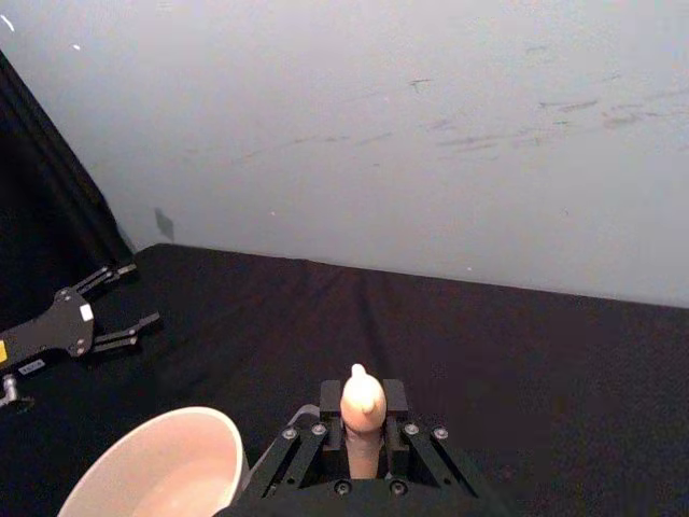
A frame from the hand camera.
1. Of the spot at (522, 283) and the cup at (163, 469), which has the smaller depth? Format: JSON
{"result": "cup at (163, 469)"}
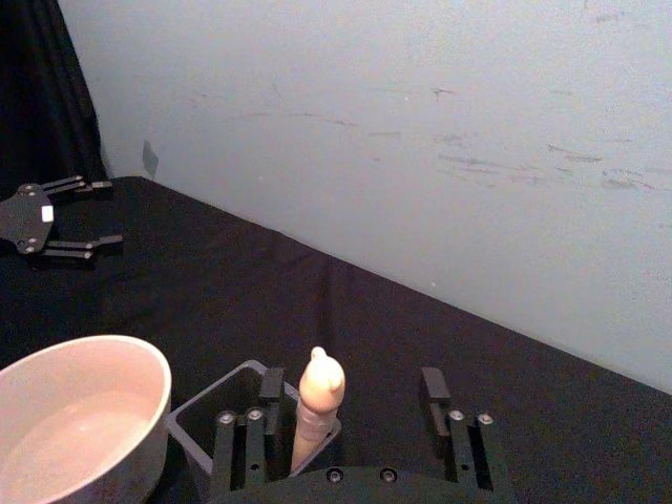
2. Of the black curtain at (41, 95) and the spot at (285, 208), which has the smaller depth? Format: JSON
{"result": "spot at (285, 208)"}
